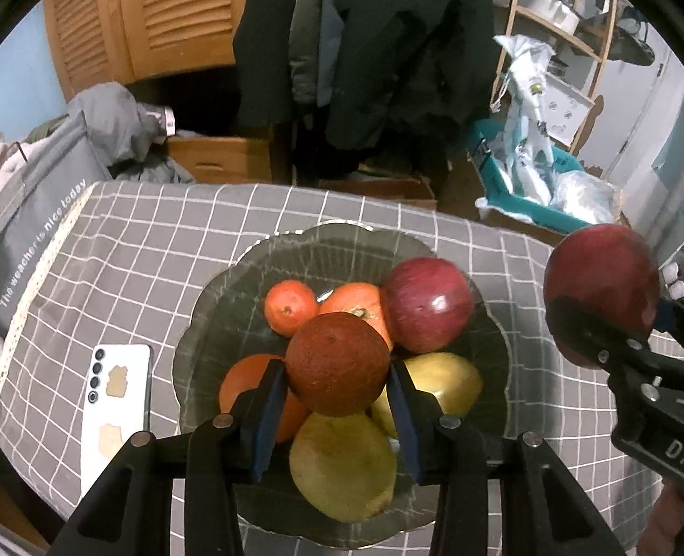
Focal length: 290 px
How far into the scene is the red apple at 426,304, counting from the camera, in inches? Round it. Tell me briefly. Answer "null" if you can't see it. It's about 7 in away.
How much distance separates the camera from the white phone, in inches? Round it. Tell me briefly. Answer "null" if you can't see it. Estimated at 7 in.
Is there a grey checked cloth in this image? Yes
